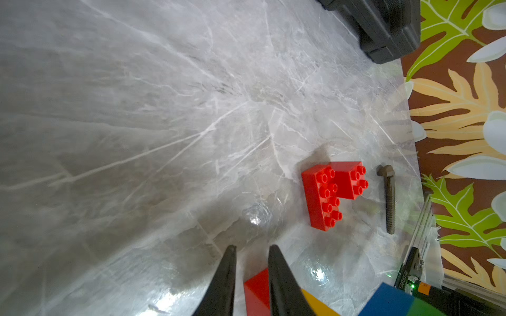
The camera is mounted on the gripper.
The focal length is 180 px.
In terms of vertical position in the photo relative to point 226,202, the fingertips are further down.
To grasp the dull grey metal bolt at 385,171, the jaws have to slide right.
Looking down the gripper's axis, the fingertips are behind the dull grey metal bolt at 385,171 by 21.0 cm.
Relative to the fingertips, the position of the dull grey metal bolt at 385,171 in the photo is higher.
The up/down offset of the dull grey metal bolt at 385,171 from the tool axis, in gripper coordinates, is 7.9 cm down.
